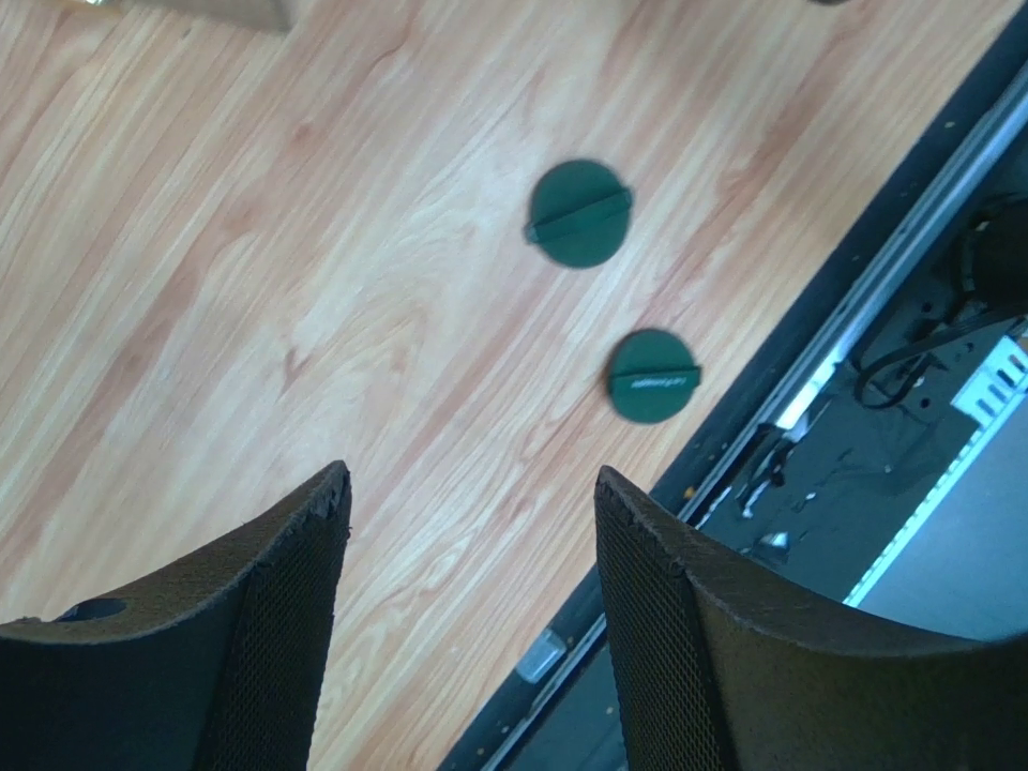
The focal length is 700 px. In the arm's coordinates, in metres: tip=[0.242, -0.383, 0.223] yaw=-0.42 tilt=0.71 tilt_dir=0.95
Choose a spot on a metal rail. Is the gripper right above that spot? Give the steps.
Metal rail: pixel (890, 273)
Where the gripper would land: (403, 352)
Gap right in the image ≈ 0.275 m
Gap up in the image ≈ 0.043 m
Image right, in the arm's axes = (cos(yaw), sin(yaw)) = (cos(-0.42), sin(-0.42)) = (0.913, -0.408)
Image up, in the arm's axes = (-sin(yaw), cos(yaw)) = (0.408, 0.913)
Move = gap right · image right + gap up · image up = 0.275 · (0.913, -0.408) + 0.043 · (0.408, 0.913) = (0.269, -0.073) m
Goal = tip + move = (0.242, -0.383) + (0.269, -0.073) = (0.511, -0.456) m
Distance to move = √(0.269² + (-0.073)²) = 0.279 m
Lined up (within 0.02 m)? 0.279 ≥ 0.02, so no
